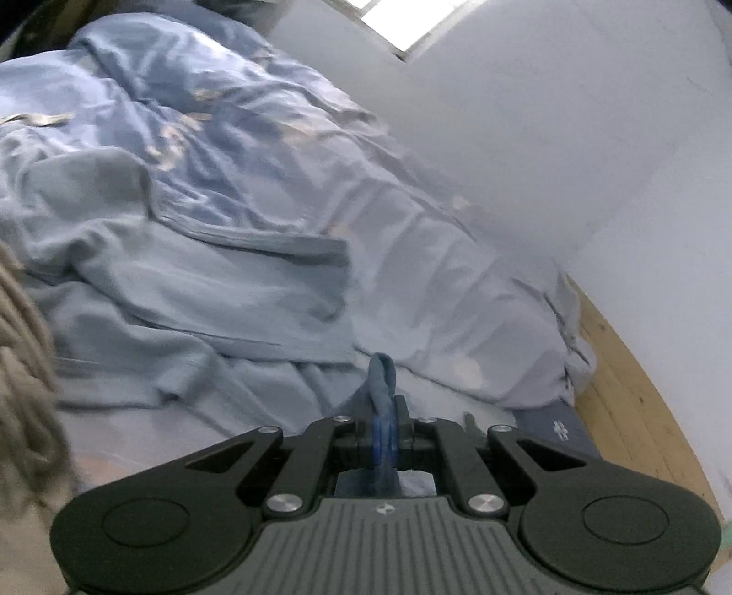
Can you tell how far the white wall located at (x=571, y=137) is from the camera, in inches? 43.4
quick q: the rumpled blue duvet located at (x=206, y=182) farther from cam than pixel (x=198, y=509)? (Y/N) Y.
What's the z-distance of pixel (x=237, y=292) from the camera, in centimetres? 40.1
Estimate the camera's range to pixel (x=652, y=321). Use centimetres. 100.3
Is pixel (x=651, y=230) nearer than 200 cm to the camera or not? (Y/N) Y.
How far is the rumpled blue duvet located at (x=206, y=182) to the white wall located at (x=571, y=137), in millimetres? 1336
